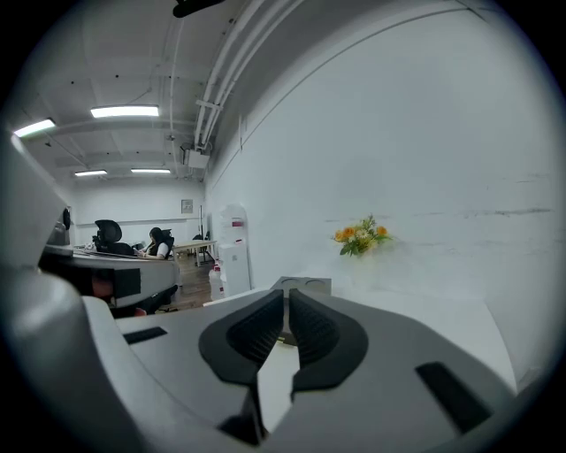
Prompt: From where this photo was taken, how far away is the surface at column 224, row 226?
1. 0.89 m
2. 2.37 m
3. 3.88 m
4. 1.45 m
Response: 4

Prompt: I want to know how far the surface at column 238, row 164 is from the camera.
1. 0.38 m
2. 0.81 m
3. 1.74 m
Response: 3

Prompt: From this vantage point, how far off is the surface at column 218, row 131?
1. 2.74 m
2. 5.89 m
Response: 1

